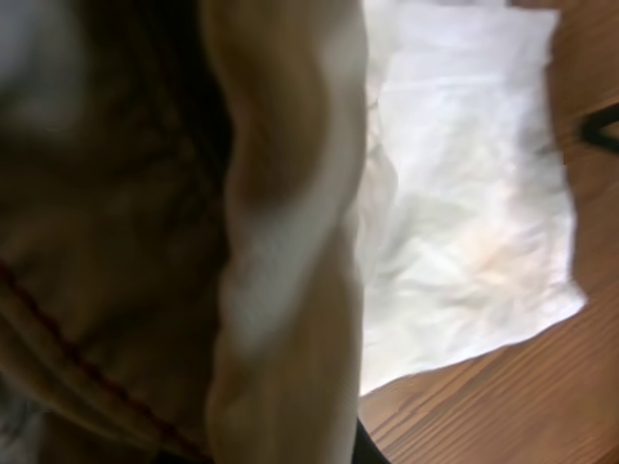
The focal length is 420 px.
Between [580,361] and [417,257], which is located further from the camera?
[580,361]

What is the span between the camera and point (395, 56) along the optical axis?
0.983 feet

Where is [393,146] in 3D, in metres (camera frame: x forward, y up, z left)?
(0.305, 0.061, -0.060)

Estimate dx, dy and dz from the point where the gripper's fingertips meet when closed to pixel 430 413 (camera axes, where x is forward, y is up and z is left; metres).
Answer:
(0.271, -0.121, -0.111)

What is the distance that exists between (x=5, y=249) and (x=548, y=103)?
396 mm

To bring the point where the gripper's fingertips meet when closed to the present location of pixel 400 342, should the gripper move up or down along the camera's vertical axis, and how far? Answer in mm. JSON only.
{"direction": "down", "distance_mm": 55}

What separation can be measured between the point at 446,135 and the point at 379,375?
7.69 inches

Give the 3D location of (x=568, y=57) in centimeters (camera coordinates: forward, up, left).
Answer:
(36.1, 14.4, -21.2)

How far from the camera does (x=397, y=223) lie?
0.316m

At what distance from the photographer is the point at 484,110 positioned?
0.336 m

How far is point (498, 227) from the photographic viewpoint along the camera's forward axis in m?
0.357

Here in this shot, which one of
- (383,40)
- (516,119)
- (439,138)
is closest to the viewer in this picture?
(383,40)

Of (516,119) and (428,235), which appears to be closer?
(428,235)

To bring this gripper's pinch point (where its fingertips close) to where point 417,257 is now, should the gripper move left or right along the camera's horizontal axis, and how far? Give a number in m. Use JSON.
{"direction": "right", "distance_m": 0.090}

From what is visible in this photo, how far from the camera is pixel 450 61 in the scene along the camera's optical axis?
31.8 centimetres

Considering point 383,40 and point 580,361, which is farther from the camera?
point 580,361

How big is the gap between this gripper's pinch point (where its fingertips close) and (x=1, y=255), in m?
0.142

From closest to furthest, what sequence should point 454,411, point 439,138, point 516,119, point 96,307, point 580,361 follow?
point 96,307, point 439,138, point 516,119, point 454,411, point 580,361

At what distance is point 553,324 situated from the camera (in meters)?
0.397

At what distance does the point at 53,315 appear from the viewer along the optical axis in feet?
0.548

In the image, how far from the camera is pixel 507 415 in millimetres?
394

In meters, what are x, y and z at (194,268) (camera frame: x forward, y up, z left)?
(0.203, -0.018, 0.057)

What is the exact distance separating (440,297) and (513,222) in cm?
9.0

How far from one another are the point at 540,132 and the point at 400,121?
0.457 ft

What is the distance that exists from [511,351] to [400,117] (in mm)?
234

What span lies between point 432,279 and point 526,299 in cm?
10.6

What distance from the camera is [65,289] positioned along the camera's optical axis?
0.171 metres
